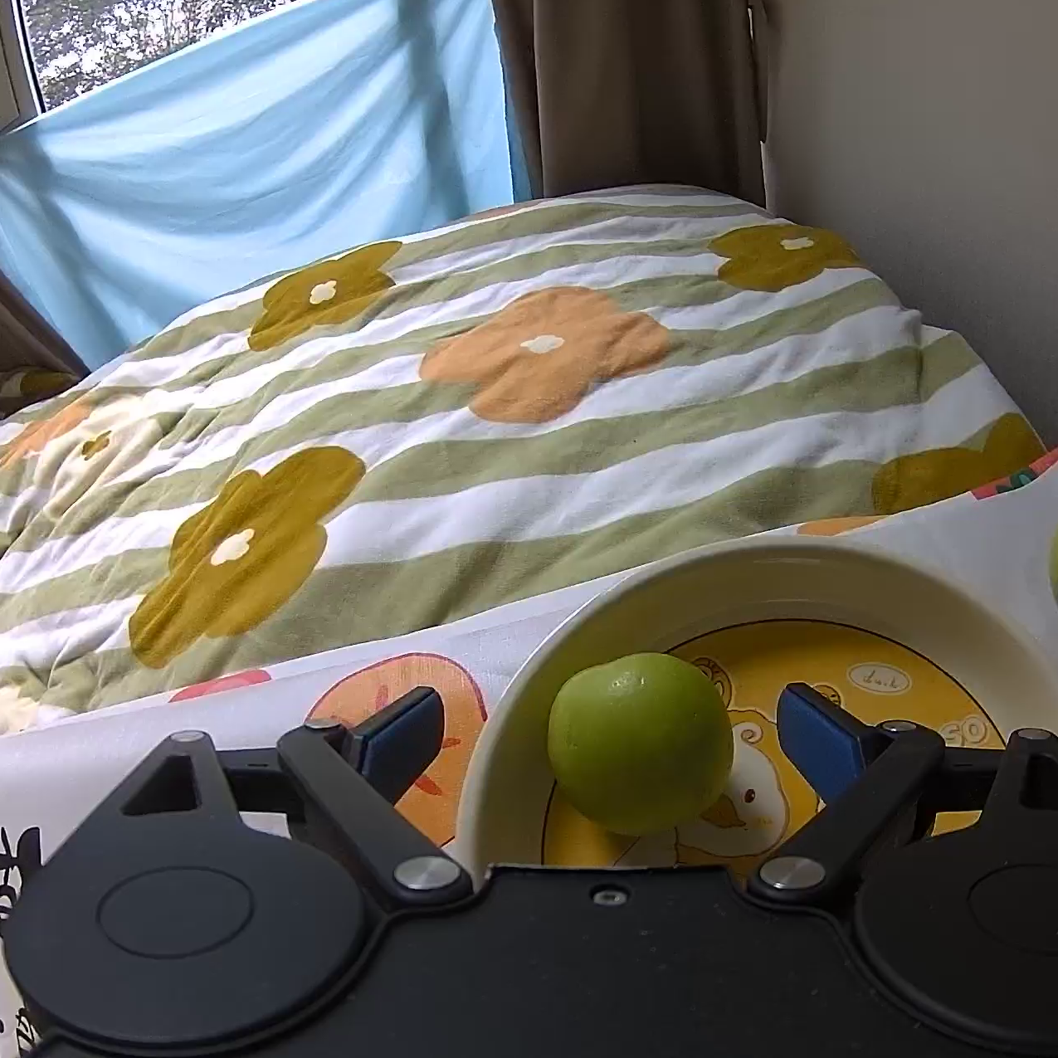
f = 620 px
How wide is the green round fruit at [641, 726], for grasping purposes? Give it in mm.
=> 50
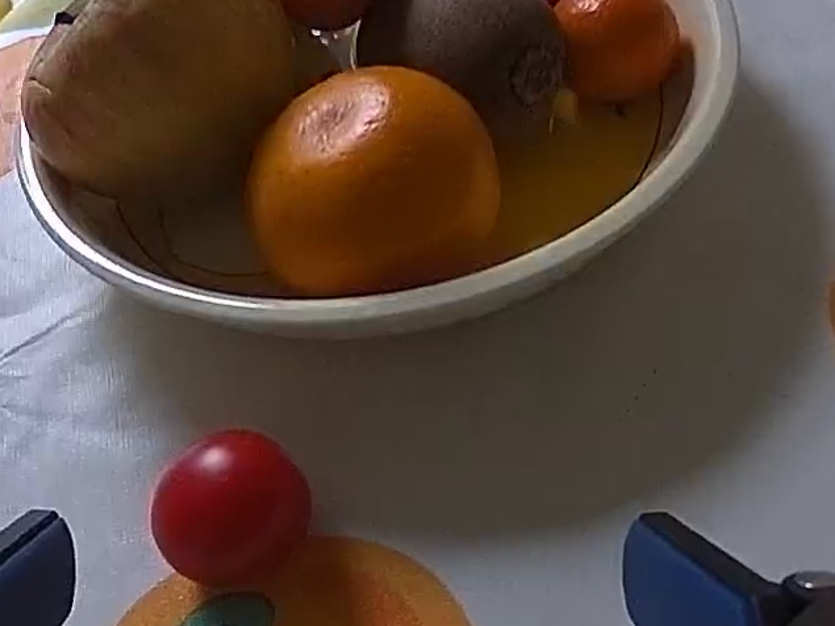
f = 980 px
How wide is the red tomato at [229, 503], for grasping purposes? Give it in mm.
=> 34
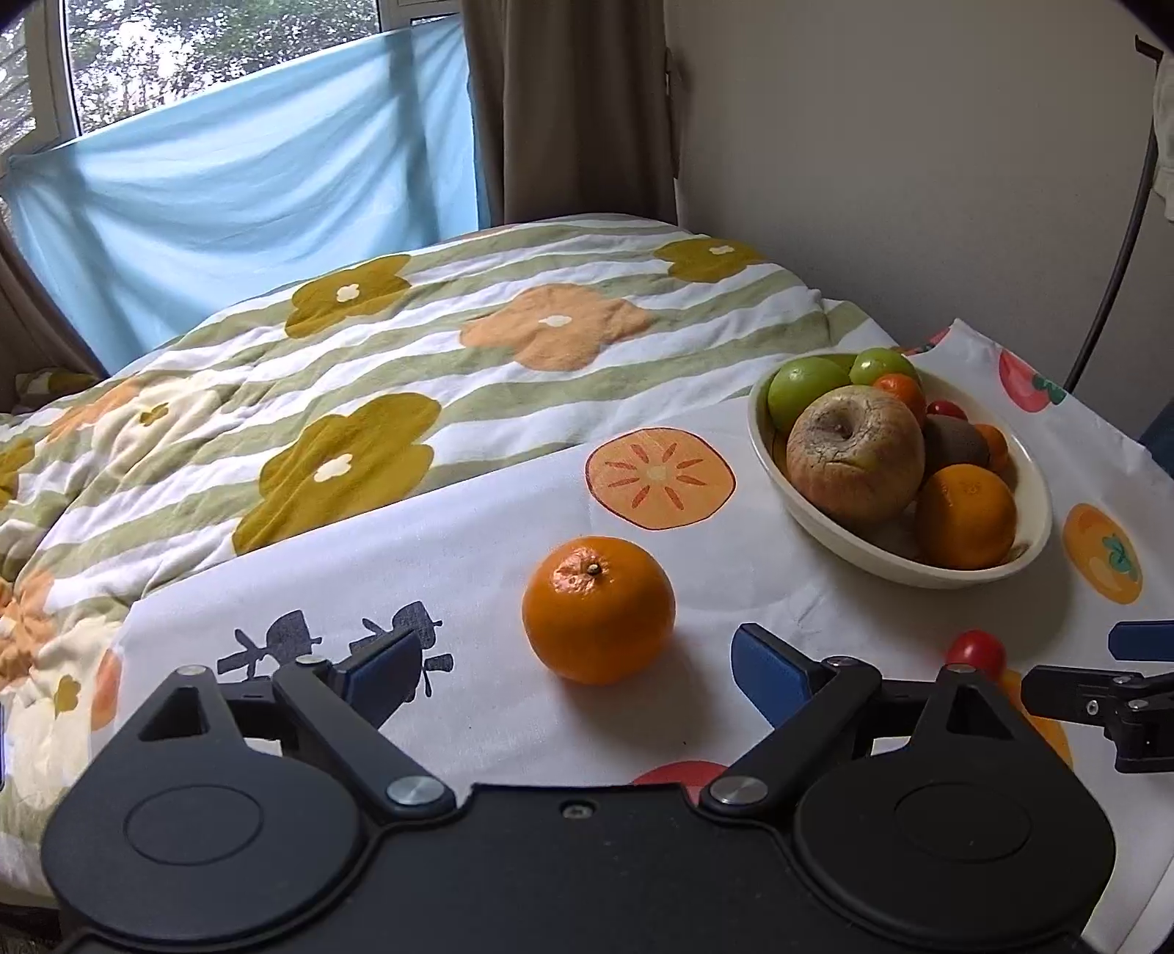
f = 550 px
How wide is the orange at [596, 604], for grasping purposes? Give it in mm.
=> 59
